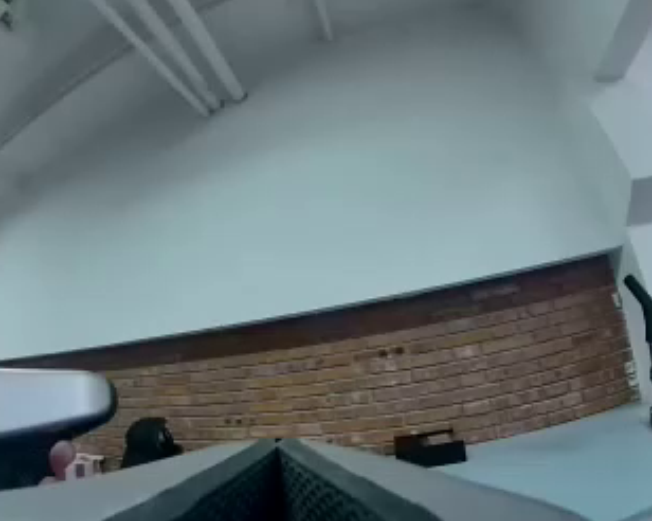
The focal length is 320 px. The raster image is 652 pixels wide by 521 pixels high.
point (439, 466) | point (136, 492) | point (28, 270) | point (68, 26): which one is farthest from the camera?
point (28, 270)

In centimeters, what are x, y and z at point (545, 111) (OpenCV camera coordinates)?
(111.9, -75.7, 142.1)

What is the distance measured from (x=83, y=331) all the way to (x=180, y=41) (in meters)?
1.848

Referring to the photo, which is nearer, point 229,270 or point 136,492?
point 136,492

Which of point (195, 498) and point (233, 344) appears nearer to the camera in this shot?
point (195, 498)

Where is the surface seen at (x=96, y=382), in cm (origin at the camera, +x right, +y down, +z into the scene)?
(-10.7, 5.7, 12.1)

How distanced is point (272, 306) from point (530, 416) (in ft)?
4.024

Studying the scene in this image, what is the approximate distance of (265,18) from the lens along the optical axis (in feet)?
5.484

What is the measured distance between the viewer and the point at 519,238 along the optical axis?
1.279 m

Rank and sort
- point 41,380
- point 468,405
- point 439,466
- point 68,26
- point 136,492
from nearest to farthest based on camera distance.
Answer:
point 136,492, point 41,380, point 439,466, point 468,405, point 68,26

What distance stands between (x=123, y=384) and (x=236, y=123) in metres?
1.698

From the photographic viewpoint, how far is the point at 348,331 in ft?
4.712

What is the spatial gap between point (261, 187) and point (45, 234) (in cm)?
185.7

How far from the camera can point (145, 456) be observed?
1.203m

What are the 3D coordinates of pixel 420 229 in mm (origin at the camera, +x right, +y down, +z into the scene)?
(407, -134, 1374)

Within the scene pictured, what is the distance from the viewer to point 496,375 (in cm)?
125.8

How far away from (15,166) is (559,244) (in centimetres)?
389.1

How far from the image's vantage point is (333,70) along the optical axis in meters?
1.746

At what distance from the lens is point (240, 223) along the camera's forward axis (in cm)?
156.0

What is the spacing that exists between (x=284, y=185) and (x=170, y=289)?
0.803 meters

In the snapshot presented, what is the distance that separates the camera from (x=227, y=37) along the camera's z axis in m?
1.723

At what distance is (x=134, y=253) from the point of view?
165.5 centimetres

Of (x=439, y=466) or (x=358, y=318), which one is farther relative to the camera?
(x=358, y=318)
